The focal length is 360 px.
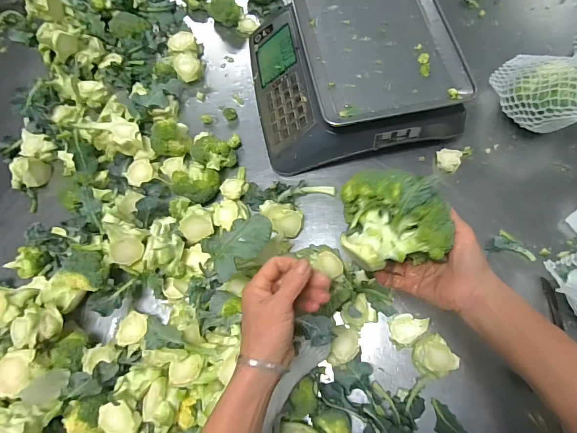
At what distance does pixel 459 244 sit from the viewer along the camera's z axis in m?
0.359

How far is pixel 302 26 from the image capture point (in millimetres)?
581

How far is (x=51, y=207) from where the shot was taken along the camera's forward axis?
0.656 meters

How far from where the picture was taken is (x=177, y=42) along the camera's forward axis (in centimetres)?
70.8

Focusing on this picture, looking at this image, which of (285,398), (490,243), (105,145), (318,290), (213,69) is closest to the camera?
(318,290)

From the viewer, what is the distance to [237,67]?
2.359ft

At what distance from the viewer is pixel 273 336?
335 millimetres

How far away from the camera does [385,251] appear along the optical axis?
348 mm

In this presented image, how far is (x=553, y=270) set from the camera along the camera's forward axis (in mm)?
465

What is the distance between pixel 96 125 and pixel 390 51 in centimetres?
48.9

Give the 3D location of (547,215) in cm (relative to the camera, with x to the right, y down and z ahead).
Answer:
(42.7, -0.1, 54.2)

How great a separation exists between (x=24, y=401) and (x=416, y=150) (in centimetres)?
65.0

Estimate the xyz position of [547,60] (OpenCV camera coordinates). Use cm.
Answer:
(42.7, -25.6, 53.9)

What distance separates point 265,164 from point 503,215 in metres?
0.410

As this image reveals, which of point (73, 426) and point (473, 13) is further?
point (473, 13)

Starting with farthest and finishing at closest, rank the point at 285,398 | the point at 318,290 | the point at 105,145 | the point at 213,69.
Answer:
the point at 213,69 > the point at 105,145 > the point at 285,398 > the point at 318,290

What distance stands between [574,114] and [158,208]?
2.134ft

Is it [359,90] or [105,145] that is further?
[105,145]

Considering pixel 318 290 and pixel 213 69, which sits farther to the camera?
pixel 213 69

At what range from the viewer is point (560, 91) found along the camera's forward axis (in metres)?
0.484

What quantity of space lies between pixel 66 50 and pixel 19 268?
39.5 cm

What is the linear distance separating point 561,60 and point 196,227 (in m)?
0.634

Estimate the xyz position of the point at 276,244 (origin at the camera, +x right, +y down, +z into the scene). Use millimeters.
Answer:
(-14, 42, 541)
